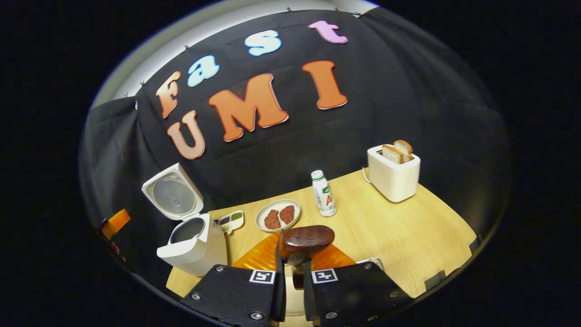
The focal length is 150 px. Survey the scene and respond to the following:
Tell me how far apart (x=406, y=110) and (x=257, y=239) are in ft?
3.431

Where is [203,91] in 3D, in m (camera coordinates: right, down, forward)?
(-0.485, -0.470, 0.586)

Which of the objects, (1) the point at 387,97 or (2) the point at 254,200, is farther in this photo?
(2) the point at 254,200

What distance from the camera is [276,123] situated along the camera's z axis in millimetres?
670

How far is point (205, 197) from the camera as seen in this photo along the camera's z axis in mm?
925

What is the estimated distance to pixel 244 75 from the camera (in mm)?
559

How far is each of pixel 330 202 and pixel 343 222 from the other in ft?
0.303

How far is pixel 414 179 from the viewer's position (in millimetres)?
349

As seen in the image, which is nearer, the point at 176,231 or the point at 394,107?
the point at 176,231

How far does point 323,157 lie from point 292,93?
0.397m

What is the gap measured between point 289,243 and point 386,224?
16.64 inches

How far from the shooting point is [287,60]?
1.721 ft

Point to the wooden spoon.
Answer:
(305, 240)

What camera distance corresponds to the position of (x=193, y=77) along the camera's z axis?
539mm

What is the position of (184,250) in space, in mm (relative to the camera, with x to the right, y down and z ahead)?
(-284, 249, 241)

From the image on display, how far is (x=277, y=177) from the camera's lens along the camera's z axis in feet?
2.642

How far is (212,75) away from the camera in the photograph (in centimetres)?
54.7

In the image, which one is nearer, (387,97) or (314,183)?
(314,183)
